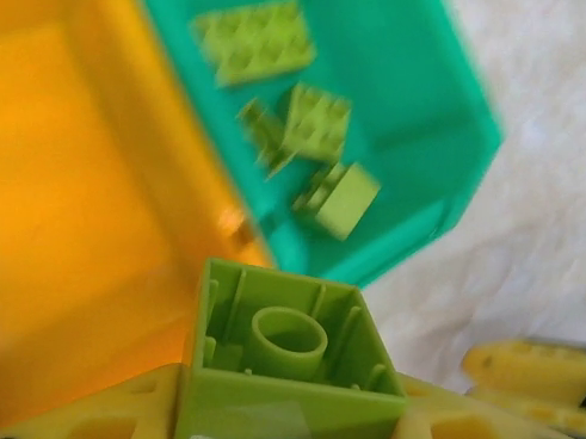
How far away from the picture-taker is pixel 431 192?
0.789 ft

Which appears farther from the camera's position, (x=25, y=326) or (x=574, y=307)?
(x=574, y=307)

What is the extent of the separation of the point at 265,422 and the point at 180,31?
0.122m

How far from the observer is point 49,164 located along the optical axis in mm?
194

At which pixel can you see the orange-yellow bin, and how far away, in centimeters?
(7,169), 18.8 centimeters

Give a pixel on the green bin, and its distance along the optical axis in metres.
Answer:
(431, 110), 0.218 metres

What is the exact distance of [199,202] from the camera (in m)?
0.151

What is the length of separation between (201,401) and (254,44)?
18.6 centimetres

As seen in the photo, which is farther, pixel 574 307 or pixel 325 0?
pixel 574 307

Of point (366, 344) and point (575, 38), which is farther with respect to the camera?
point (575, 38)

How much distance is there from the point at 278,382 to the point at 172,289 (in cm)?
15.7

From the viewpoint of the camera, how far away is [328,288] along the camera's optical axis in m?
0.090

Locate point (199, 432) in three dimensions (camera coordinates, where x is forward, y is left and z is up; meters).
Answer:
(0.067, 0.013, -0.031)

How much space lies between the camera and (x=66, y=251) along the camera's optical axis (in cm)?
19.6

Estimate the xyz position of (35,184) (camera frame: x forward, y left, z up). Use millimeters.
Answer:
(192, 108, 15)

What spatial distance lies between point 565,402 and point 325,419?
0.219m

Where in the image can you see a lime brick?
(284, 378)

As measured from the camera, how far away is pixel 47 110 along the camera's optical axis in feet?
0.639

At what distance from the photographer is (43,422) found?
0.219 ft

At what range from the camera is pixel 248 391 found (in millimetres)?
66
